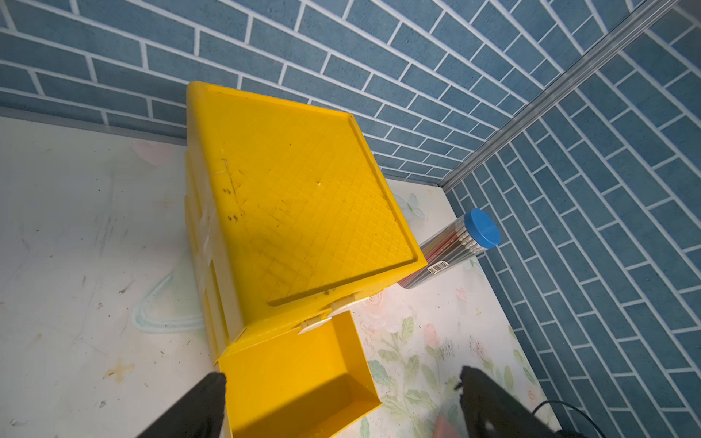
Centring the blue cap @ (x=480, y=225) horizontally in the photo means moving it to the left.
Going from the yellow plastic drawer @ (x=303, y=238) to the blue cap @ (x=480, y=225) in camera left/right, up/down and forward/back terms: 0.257 m to the right, 0.016 m up and 0.200 m forward.
